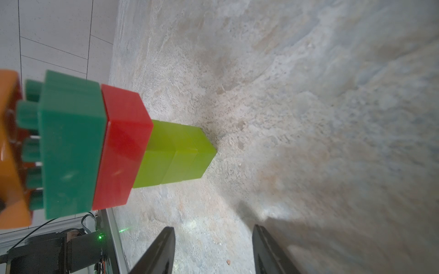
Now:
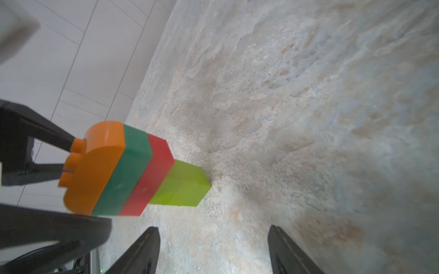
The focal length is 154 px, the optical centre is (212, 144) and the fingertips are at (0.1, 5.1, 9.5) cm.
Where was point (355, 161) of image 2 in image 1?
out of view
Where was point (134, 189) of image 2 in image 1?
[98, 175]
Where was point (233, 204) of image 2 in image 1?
[265, 166]
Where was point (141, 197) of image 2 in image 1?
[116, 183]
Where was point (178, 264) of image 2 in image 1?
[195, 237]
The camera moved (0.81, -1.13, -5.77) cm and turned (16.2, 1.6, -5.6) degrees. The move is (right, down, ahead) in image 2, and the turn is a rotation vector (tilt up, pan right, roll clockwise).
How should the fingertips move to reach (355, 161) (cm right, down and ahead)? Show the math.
Match in image 1: out of view, so can't triangulate
Estimated depth ≈ 9.6 cm
Right of the camera = (x - centre x) × depth / focal length = (355 - 212) × 9.6 / 154 = 8.9 cm
Down from the camera = (y - centre y) × depth / focal length = (161 - 144) × 9.6 / 154 = 1.1 cm
Offset = (right, down, depth) - fingertips = (8.9, 1.1, 9.6) - (0.1, 5.1, 9.5) = (8.8, -4.0, 0.1) cm
Would closing now pinch that exact spot? no
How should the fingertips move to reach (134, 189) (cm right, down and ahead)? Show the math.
Match in image 1: (98, 175)
Lens distortion: small
Corrected for the turn = (98, 175) rotated by (-16.2, -1.6, 5.6) degrees = (75, 212)
Shift in x = 75 - 134 = -59 px
Pixels from centre = 75 - 212 = -137 px
Depth = (focal length × move right - pixels from centre × move ahead) / shift = (154 × 0.81 - (-137) × (-5.77)) / (-59) = (124.74 - 790.49) / (-59) = -665.75 / (-59) = 11.3 cm
Right of the camera ≈ -5.8 cm
Down from the camera ≈ 3.1 cm
Offset = (right, down, depth) - fingertips = (-5.8, 3.1, 11.3) - (0.1, 5.1, 9.5) = (-5.9, -2.0, 1.8) cm
Would closing now pinch that exact spot? no
